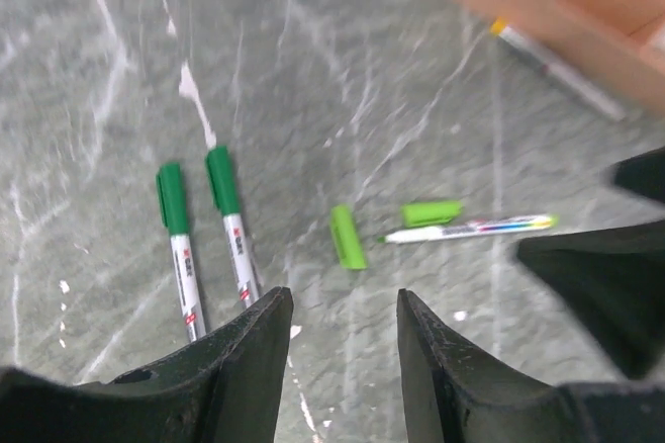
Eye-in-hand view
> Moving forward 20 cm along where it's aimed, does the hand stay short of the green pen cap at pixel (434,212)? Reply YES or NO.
NO
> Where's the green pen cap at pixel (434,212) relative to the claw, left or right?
right
